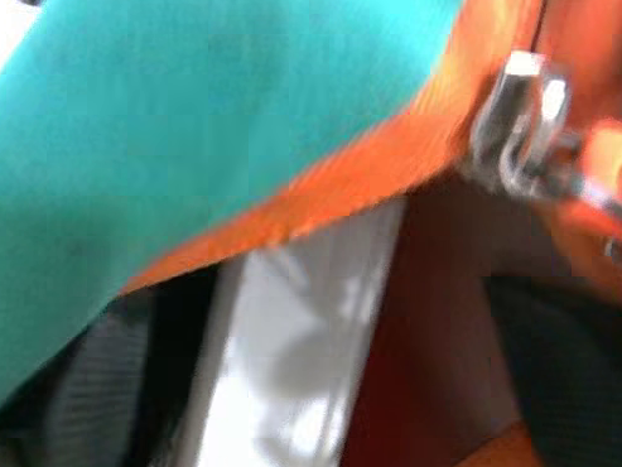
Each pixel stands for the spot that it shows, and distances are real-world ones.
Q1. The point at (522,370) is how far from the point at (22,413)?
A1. 79 millimetres

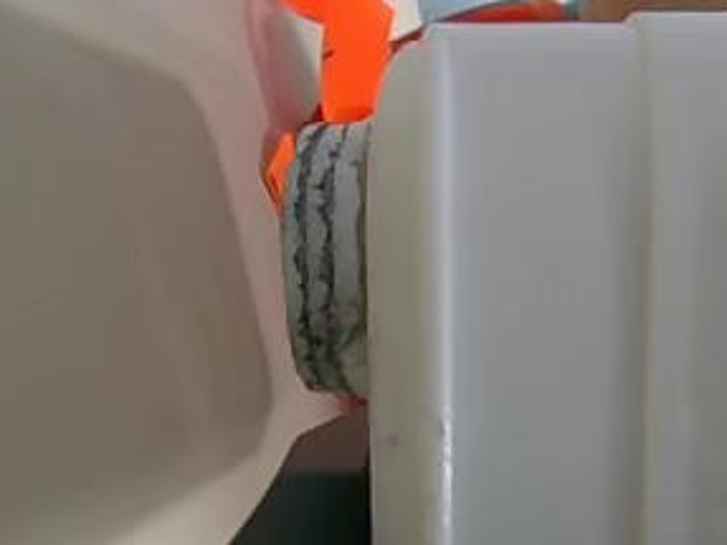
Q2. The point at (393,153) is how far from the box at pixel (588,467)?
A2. 24 millimetres

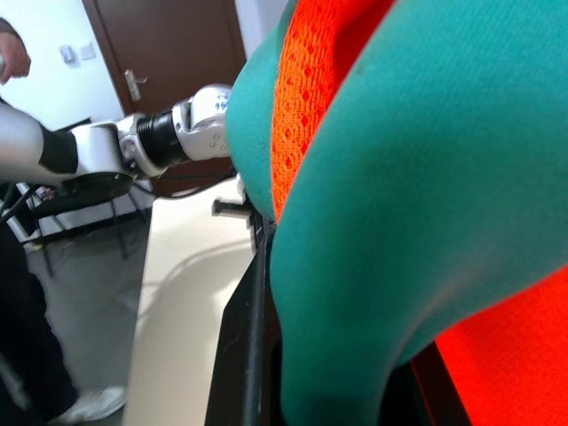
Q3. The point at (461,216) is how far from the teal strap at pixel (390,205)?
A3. 12 millimetres

